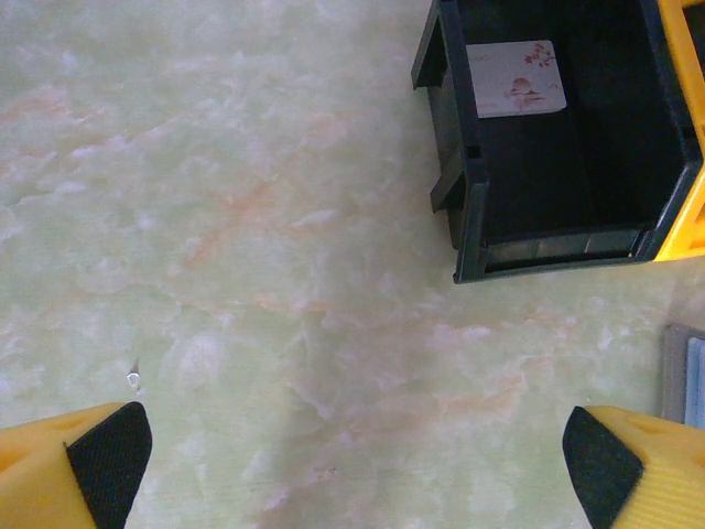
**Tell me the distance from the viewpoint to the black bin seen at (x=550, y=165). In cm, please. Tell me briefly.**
29.0 cm, roughly.

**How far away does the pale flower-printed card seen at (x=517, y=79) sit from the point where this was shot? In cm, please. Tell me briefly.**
That's 29.9 cm.

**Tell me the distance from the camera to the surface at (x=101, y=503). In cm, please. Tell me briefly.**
7.7 cm from the camera.

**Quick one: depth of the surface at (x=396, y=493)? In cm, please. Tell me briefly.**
Depth: 24.9 cm.

